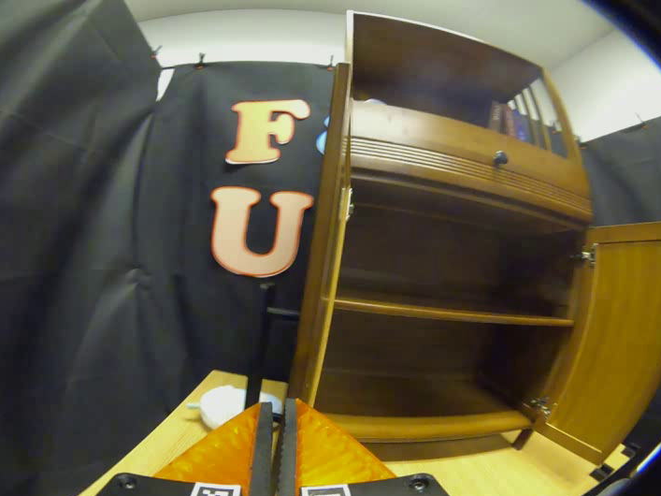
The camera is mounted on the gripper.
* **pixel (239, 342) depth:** 100.3 cm
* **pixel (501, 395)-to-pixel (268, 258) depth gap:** 32.8 cm
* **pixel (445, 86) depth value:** 86.2 cm
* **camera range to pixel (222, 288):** 100.6 cm
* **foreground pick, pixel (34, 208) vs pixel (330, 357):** Pixel (34, 208)
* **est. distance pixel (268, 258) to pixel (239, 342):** 37.3 cm
